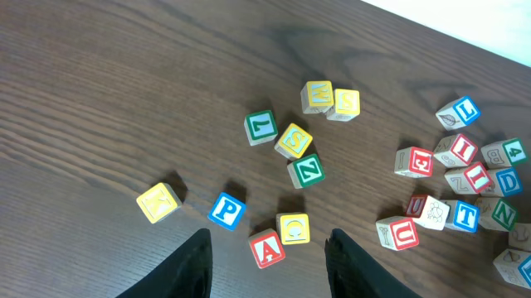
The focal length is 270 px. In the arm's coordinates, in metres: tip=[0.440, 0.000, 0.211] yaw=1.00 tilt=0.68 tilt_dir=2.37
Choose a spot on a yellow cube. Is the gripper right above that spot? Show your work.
Yellow cube: at (292, 222)
Spot straight below the gripper: (237, 218)
Error right in the picture ≈ 0.058 m
Error up in the picture ≈ -0.003 m
Picture right, in the arm's axes = (cos(yaw), sin(yaw)) = (cos(1.00), sin(1.00)) = (0.540, 0.841)
Picture up, in the arm's axes = (-sin(yaw), cos(yaw)) = (-0.841, 0.540)
Move = error right × picture right + error up × picture up = 0.058 × (0.540, 0.841) + (-0.003) × (-0.841, 0.540) = (0.034, 0.047) m
Target = tip + move = (0.440, 0.000) + (0.034, 0.047) = (0.474, 0.047) m
Distance to move = √(0.034² + 0.047²) = 0.058 m
Lined up (within 0.02 m)? 0.058 ≥ 0.02, so no
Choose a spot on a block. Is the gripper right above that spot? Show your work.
Block: at (460, 112)
Spot straight below the gripper: (237, 218)
Error right in the picture ≈ 0.274 m
Error up in the picture ≈ 0.129 m
Picture right, in the arm's axes = (cos(yaw), sin(yaw)) = (cos(1.00), sin(1.00)) = (0.540, 0.841)
Picture up, in the arm's axes = (-sin(yaw), cos(yaw)) = (-0.841, 0.540)
Move = error right × picture right + error up × picture up = 0.274 × (0.540, 0.841) + 0.129 × (-0.841, 0.540) = (0.039, 0.300) m
Target = tip + move = (0.440, 0.000) + (0.039, 0.300) = (0.479, 0.300) m
Distance to move = √(0.039² + 0.300²) = 0.303 m
Lined up (within 0.02 m)? 0.303 ≥ 0.02, so no
